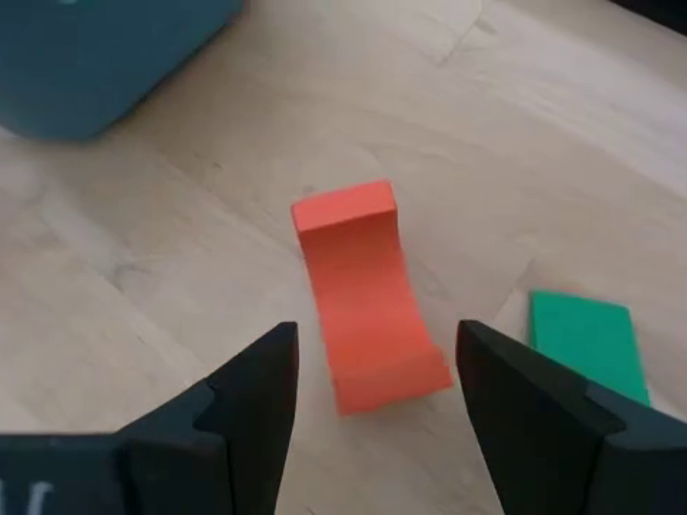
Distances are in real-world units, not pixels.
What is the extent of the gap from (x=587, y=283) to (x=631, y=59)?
9.1 cm

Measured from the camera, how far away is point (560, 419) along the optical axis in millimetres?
66

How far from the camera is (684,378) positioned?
138 mm

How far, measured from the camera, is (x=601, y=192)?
0.517 ft

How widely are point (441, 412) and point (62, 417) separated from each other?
0.119 m

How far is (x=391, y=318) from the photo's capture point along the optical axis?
13.4cm

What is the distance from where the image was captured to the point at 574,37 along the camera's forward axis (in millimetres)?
178

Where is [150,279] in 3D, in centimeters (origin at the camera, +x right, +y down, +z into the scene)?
(-6.6, 0.8, 15.6)

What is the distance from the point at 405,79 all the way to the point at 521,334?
0.333ft

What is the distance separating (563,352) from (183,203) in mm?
132

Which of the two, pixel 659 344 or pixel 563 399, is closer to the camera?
pixel 563 399

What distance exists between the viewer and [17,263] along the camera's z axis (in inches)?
6.32

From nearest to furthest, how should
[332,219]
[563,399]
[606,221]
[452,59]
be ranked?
[563,399]
[332,219]
[606,221]
[452,59]

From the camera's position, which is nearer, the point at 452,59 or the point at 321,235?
the point at 321,235

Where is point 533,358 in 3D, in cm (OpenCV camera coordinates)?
(3.4, 1.8, 8.3)

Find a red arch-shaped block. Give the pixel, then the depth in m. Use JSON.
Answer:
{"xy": [364, 292], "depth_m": 0.136}

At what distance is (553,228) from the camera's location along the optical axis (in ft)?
0.507

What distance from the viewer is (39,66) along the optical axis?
130 millimetres

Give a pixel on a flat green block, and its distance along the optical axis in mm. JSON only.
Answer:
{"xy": [588, 344], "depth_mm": 135}
